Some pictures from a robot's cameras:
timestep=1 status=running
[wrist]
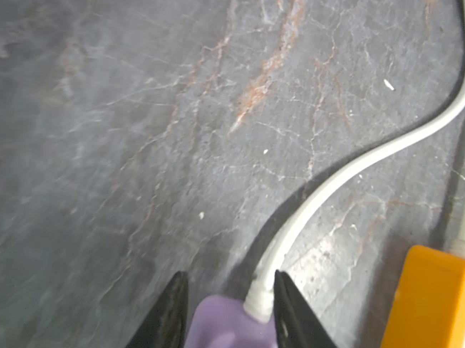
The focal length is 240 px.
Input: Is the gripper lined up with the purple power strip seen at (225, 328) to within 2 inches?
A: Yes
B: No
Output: A
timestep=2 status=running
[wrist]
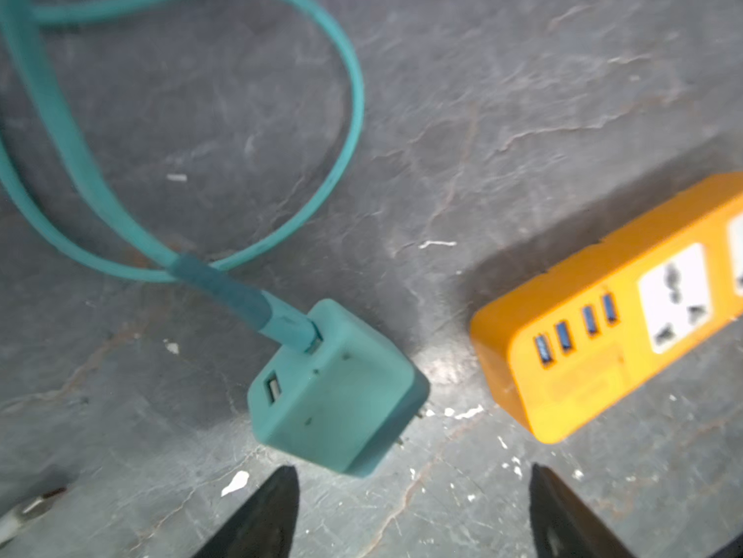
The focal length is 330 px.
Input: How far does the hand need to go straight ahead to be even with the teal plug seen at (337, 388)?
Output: 0.6 inches
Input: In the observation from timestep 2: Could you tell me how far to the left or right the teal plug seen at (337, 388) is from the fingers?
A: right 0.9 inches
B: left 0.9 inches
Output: B
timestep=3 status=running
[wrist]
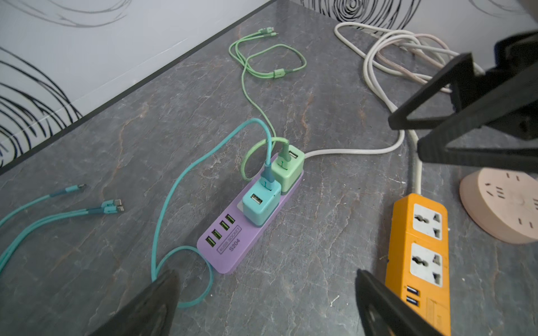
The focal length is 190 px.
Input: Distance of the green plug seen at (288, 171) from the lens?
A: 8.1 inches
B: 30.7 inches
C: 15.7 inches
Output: A
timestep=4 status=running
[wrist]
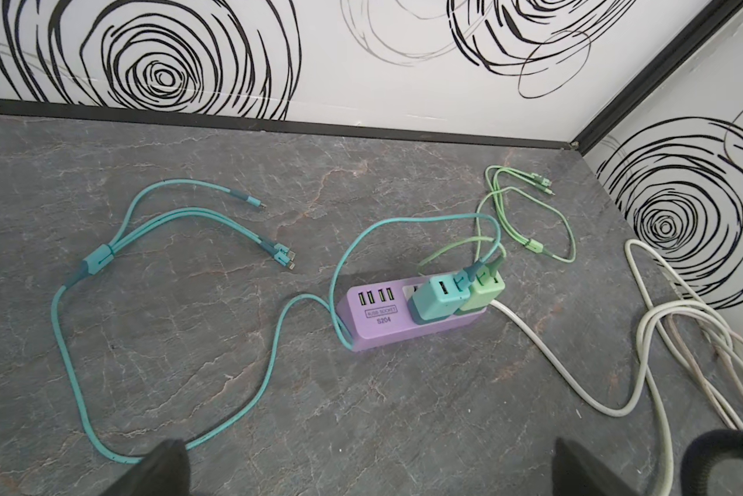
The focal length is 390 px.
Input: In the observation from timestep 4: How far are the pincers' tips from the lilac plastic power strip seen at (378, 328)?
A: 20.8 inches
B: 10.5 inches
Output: B
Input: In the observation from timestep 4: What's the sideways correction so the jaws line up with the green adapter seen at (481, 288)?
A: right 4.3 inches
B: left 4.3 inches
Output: A
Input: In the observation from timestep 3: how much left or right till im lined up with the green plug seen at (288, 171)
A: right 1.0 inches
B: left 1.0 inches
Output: A
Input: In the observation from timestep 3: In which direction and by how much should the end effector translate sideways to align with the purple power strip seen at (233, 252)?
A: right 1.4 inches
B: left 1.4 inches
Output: B
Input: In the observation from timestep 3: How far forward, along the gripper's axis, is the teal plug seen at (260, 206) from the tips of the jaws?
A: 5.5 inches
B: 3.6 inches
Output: B
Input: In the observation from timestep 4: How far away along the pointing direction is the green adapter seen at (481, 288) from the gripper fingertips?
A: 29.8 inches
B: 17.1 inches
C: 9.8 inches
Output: C
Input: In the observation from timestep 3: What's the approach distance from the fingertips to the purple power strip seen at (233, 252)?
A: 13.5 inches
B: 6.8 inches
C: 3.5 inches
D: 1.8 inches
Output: C
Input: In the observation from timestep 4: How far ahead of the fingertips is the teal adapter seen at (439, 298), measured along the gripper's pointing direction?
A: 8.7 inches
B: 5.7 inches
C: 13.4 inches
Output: A
